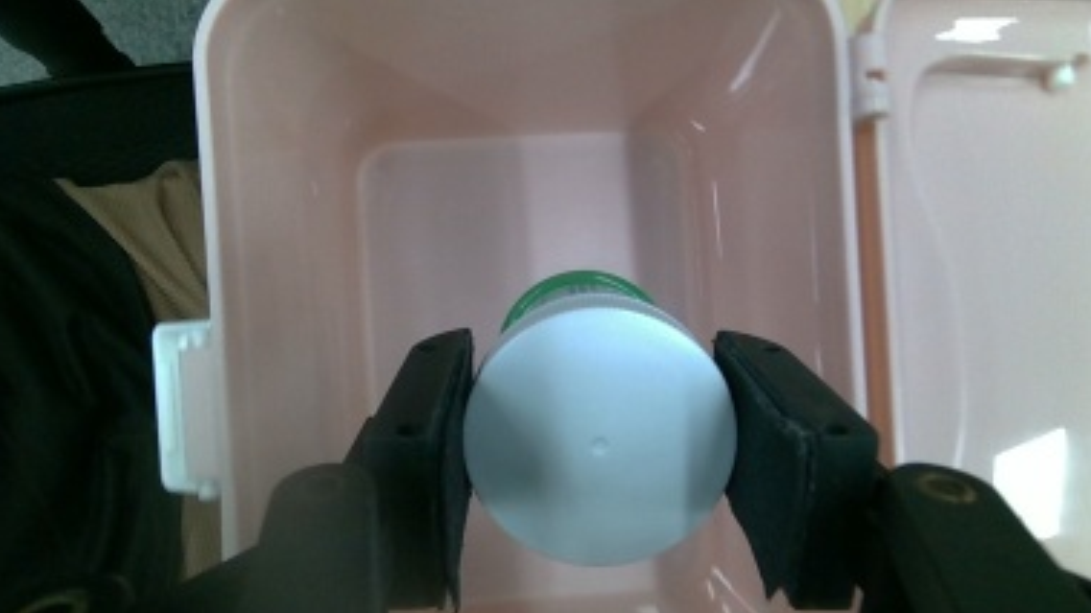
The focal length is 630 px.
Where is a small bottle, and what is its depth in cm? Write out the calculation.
Pixel: (600, 407)
Edges: (501, 335), (694, 528)
Apparent size = √((694 − 501)² + (528 − 335)²) = 273 px
Actual size ≈ 4.0 cm
Depth = focal length × actual size / apparent size = 630 × 4.0 / 273 = 9.2 cm
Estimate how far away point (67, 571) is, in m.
0.31
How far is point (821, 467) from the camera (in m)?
0.07
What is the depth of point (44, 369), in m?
0.31
